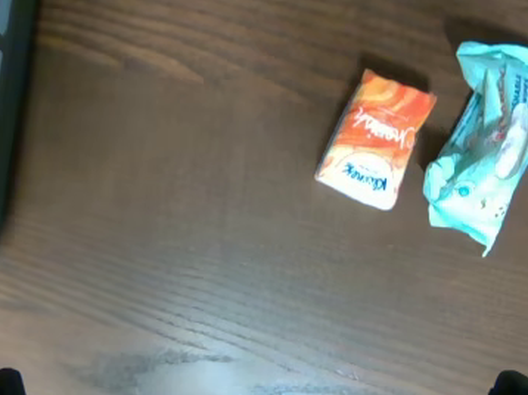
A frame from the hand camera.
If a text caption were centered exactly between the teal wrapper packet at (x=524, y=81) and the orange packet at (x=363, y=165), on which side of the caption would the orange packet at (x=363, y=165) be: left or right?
left
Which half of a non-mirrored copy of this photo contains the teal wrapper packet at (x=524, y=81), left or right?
right
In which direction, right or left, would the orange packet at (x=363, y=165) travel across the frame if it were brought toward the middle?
left
